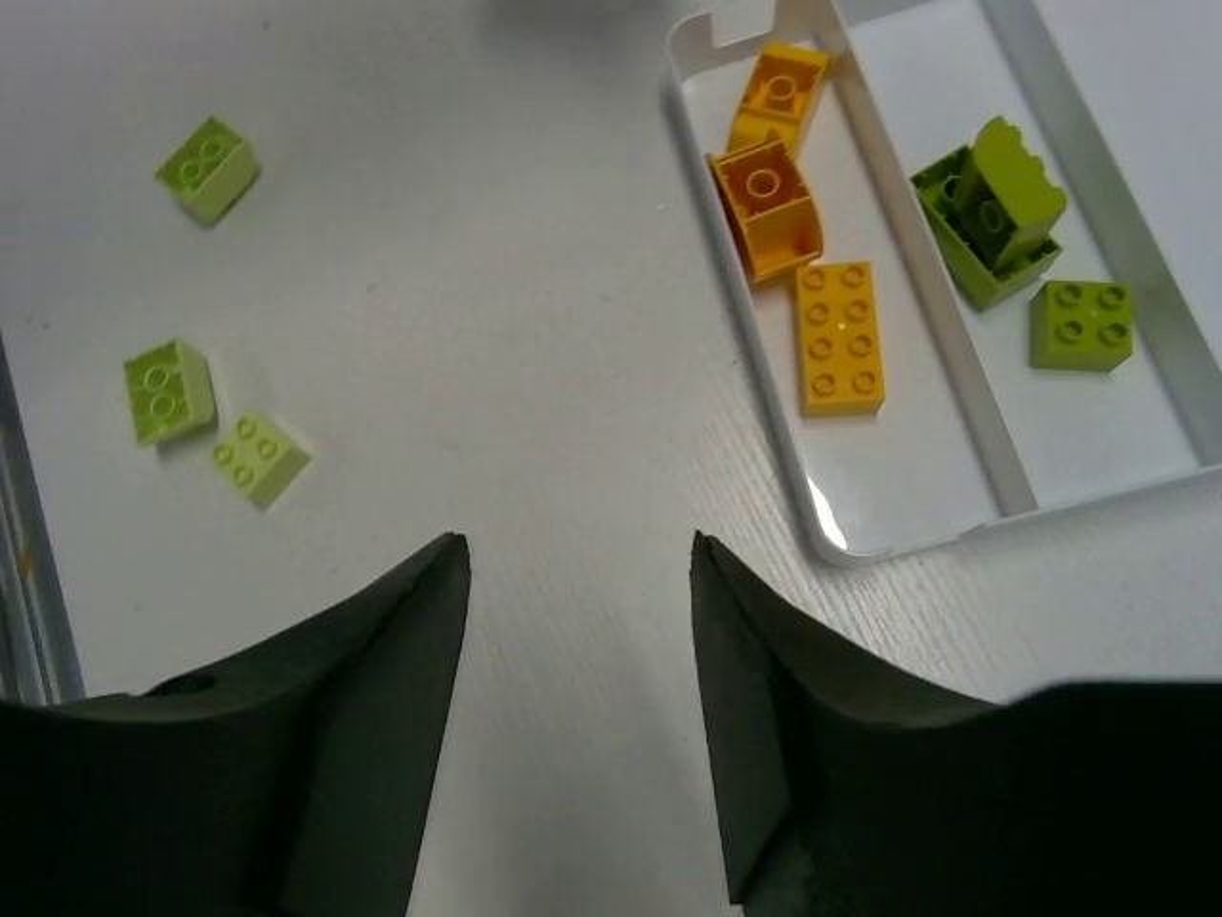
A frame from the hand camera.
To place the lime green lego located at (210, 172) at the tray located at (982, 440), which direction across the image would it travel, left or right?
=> right
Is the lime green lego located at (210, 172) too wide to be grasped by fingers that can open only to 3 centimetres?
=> yes
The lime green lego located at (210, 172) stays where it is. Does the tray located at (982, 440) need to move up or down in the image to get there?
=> up
